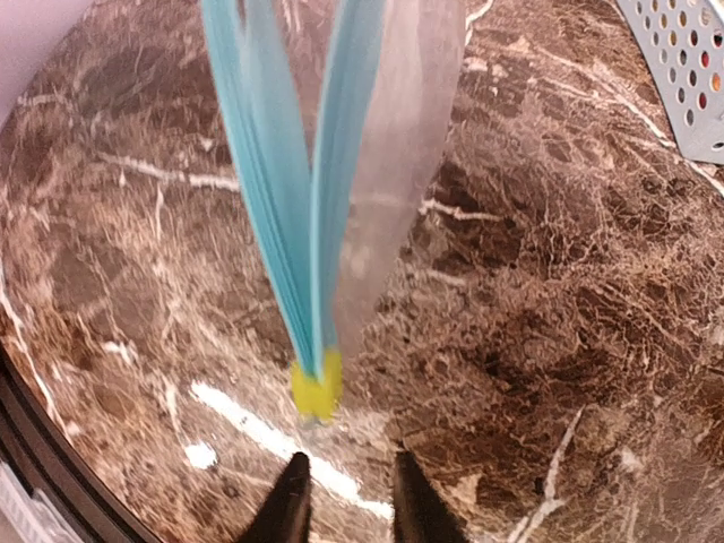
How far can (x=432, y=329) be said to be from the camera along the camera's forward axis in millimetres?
168

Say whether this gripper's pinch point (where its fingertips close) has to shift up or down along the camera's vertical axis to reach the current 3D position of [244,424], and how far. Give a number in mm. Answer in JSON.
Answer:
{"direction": "down", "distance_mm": 22}

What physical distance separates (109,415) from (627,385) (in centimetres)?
27.9

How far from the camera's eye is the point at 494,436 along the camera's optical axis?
15.1 centimetres

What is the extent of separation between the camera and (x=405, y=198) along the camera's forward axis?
185 millimetres

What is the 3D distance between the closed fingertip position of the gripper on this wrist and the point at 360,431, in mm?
72

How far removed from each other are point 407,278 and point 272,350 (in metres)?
0.072

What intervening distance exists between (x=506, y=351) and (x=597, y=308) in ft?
0.162

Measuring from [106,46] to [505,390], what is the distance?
44.0 centimetres

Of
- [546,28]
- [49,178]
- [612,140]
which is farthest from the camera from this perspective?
[49,178]

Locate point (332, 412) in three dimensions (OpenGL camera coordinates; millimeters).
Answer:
(-9, -63, -166)

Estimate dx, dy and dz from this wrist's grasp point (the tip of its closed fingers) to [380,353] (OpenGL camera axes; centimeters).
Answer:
(1.3, 1.6, -7.7)

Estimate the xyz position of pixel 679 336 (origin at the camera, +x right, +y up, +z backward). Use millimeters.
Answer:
(160, -31, -140)

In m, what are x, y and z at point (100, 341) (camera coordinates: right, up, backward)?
(-0.156, -0.043, -0.204)

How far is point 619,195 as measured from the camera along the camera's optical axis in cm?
16.3

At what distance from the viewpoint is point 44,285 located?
0.228m

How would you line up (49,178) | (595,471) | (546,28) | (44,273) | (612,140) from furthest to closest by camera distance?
(49,178)
(44,273)
(546,28)
(612,140)
(595,471)

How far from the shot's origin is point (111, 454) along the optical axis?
18.5cm

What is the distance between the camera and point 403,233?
18.1 centimetres

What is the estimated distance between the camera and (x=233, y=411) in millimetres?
177

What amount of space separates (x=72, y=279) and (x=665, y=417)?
1.179 feet

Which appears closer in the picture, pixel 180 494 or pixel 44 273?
pixel 180 494

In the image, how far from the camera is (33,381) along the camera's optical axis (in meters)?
0.211

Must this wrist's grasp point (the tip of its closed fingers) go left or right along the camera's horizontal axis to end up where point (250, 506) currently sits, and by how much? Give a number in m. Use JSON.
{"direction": "left", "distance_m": 0.050}

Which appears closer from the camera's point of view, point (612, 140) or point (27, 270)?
point (612, 140)

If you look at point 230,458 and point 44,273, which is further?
point 44,273
